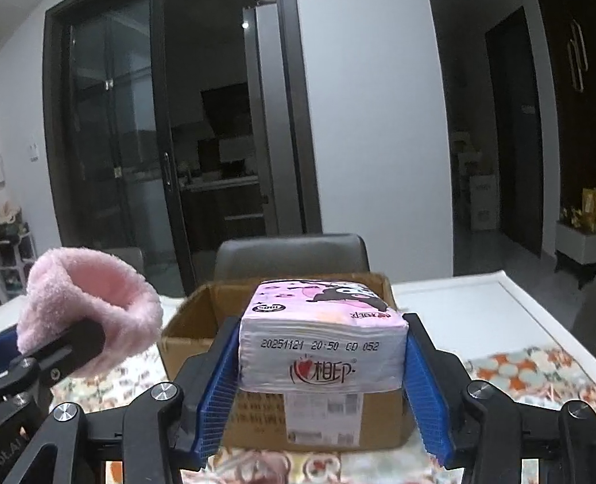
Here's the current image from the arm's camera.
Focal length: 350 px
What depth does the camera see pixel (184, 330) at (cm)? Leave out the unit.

37

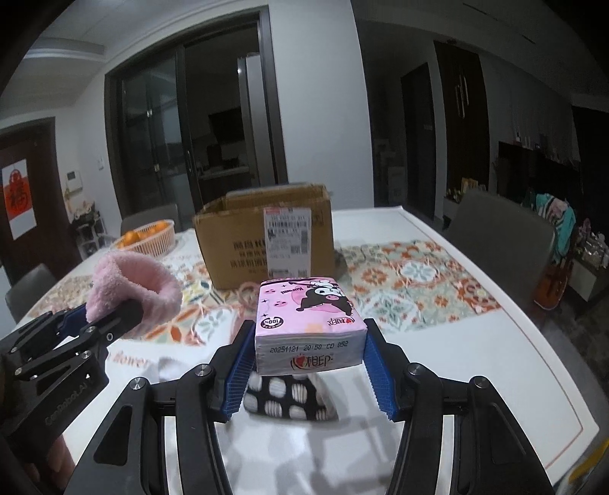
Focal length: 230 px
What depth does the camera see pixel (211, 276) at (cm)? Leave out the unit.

41

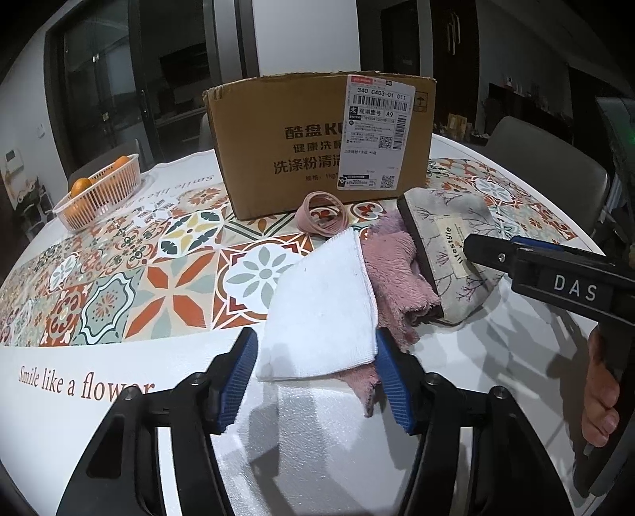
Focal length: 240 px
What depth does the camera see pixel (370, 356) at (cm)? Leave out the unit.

11

